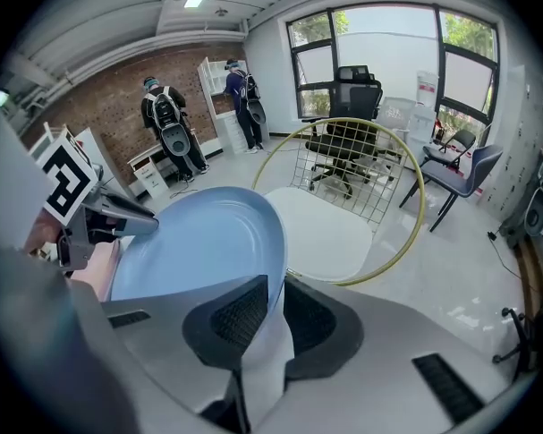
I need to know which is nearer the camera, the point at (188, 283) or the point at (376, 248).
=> The point at (188, 283)
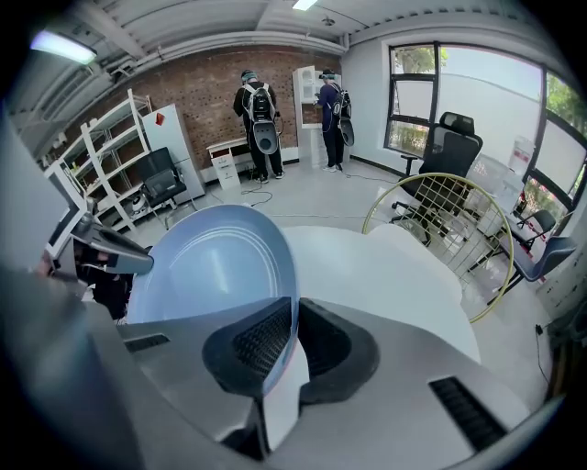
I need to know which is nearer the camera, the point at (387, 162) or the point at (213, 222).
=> The point at (213, 222)
